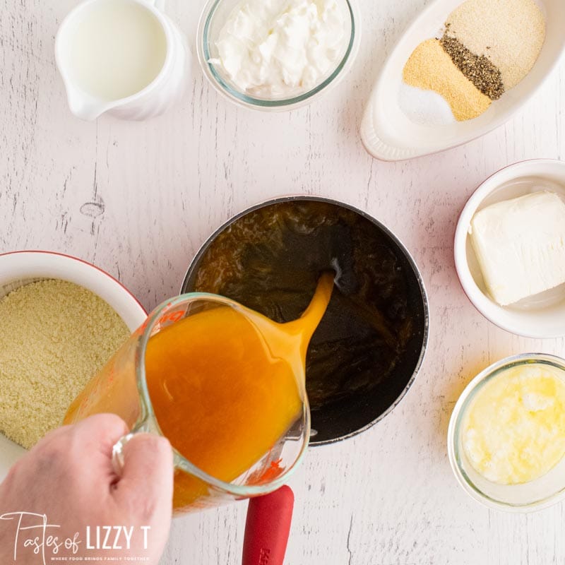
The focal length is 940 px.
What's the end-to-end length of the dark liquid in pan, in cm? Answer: Around 17.8 cm.
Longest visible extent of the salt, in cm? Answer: Around 5.1 cm.
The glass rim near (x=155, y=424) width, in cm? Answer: Around 11.8 cm.
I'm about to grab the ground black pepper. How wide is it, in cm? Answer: Around 2.2 cm.
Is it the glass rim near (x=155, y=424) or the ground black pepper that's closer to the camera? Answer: The glass rim.
